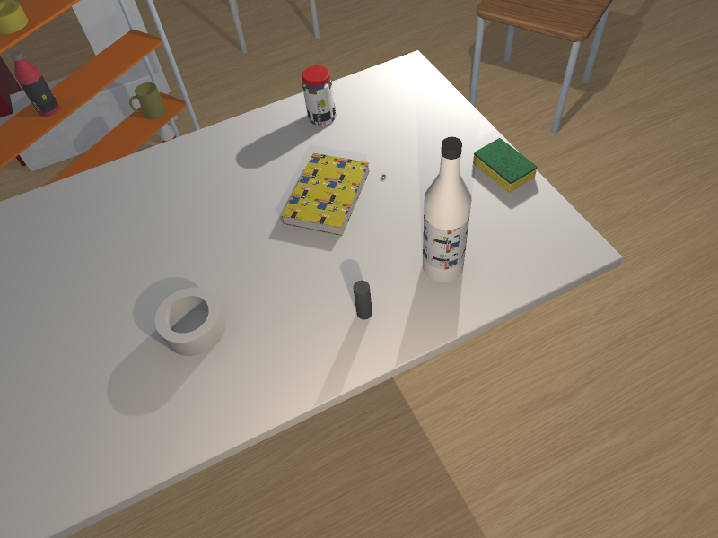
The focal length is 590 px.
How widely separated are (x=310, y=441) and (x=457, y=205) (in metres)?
1.099

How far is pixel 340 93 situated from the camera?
1424mm

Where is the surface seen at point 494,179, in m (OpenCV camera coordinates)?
(0.280, -0.184, 1.211)

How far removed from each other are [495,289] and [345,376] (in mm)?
315

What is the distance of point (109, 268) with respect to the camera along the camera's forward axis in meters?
1.155

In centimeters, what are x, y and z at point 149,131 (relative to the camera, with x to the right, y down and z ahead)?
(-80.0, -52.6, 224.2)

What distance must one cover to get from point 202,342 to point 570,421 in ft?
3.993

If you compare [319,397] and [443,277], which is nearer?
[319,397]

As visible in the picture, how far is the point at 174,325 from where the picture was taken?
3.481ft

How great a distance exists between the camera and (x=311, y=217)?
3.815 ft

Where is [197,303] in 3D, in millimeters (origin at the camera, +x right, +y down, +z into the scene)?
(-291, 62, 1063)

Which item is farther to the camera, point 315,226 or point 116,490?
point 315,226

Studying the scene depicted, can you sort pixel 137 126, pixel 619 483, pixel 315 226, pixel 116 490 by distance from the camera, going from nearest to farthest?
pixel 116 490 → pixel 315 226 → pixel 619 483 → pixel 137 126

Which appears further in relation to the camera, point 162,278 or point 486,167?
point 486,167

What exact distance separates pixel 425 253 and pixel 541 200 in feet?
0.991

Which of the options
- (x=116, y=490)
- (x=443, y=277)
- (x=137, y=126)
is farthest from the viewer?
(x=137, y=126)

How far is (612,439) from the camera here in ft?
5.625

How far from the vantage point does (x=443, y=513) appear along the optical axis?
1.629m

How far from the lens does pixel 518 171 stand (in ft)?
3.887

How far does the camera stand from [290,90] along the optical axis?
2791 millimetres

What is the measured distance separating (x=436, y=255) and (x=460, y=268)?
0.244 feet

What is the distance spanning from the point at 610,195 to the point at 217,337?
1.777 m

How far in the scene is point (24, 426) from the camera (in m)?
0.971
